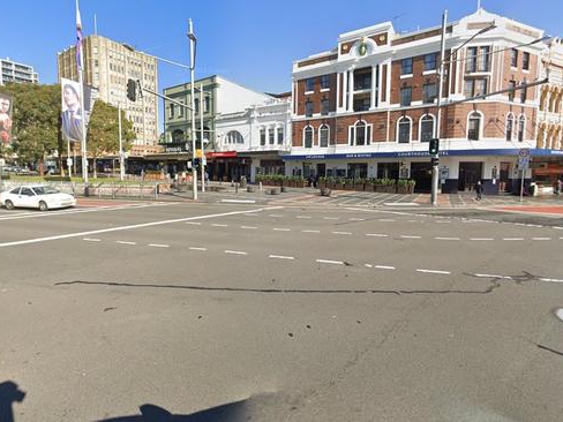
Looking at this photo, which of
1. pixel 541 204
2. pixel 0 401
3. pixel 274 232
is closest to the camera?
pixel 0 401

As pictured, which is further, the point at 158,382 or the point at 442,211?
the point at 442,211

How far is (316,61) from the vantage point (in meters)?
40.8

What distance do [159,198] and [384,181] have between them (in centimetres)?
1868

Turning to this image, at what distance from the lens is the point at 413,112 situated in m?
33.3

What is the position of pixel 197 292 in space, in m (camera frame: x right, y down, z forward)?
(-1.32, 1.30, 6.10)

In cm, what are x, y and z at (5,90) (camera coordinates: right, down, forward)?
(-3097, -1357, 4459)

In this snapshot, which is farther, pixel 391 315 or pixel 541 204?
pixel 541 204

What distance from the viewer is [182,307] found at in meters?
5.43

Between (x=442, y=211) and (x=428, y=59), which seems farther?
(x=428, y=59)

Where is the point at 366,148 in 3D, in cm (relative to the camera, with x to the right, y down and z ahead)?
(828, -610, 3605)

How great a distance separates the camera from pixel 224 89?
169ft

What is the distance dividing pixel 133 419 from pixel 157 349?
1175 millimetres

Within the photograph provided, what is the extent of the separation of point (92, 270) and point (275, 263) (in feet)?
11.6

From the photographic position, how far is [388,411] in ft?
9.61

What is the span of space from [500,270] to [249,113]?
138ft

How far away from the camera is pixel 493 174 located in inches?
1195

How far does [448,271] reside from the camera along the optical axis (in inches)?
279

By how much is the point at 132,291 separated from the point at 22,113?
157ft

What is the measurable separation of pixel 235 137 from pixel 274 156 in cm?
715

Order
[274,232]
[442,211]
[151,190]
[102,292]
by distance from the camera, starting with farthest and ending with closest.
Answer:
[151,190]
[442,211]
[274,232]
[102,292]

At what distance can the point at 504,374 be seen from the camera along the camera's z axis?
133 inches

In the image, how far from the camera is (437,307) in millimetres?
5195
